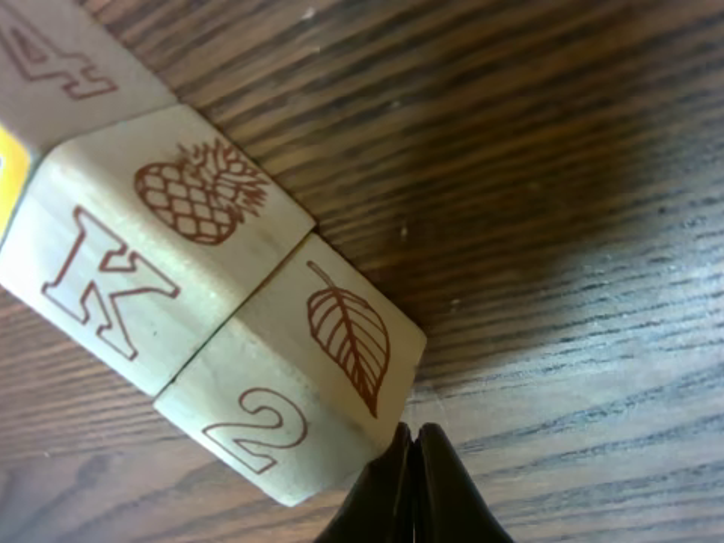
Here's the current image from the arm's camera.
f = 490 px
**If the tree-print block at 300,349 were nudged slightly rightward in the image, would it get farther sideways from the pineapple-and-K block at 156,227?**
yes

**If the two objects switched spots, which would shift left in the camera's view, the tree-print block at 300,349 or the pineapple-and-K block at 156,227?**
the tree-print block

